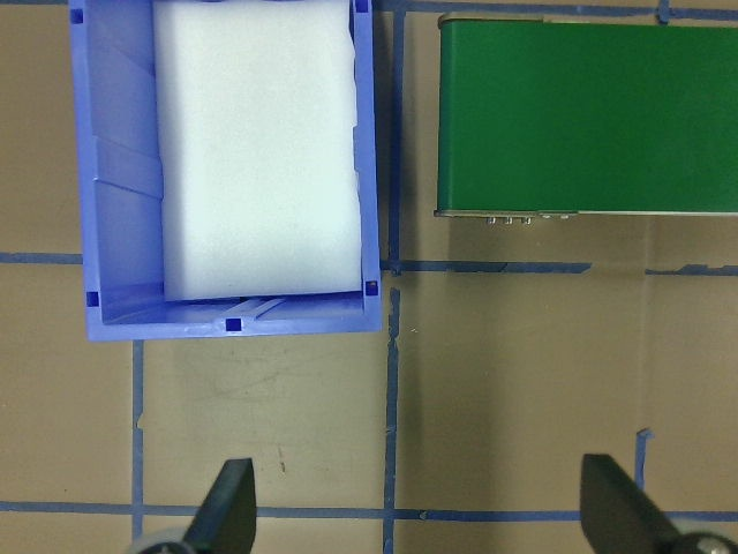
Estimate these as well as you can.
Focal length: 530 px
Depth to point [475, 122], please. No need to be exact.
Its depth is about 17 in.
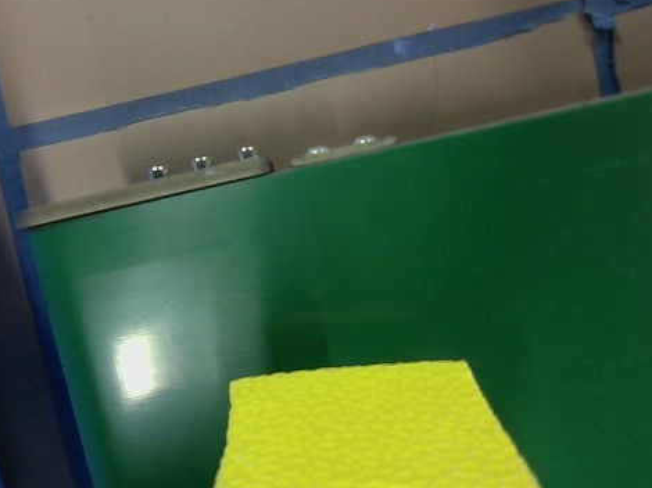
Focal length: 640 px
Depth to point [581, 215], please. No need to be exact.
Its depth is about 7 in.
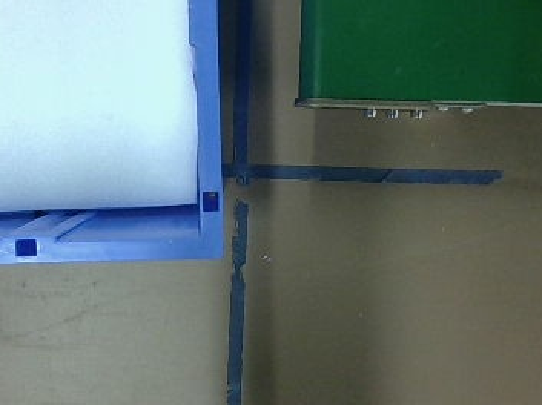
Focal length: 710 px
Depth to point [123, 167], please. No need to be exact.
Its depth is about 18 in.
